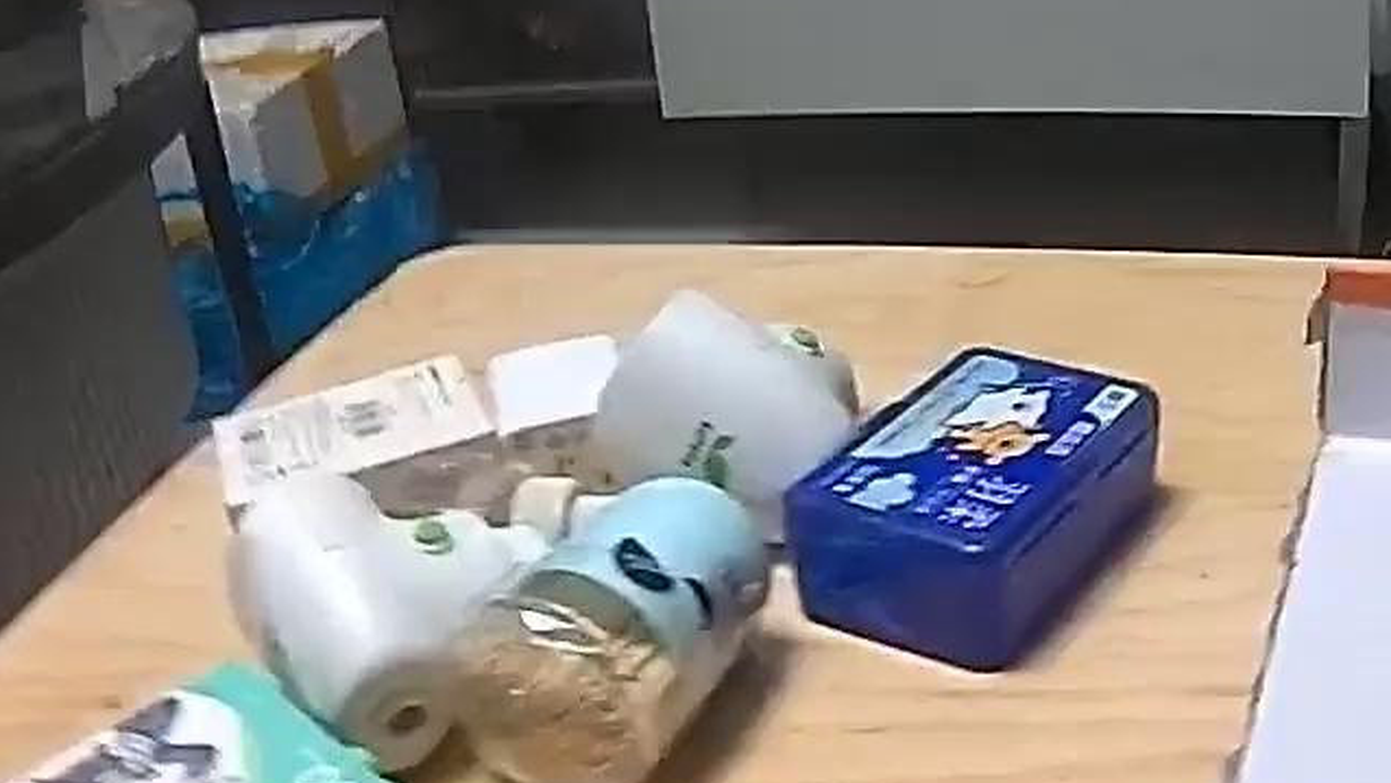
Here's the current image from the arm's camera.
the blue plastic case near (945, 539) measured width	70 mm
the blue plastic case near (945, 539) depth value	340 mm
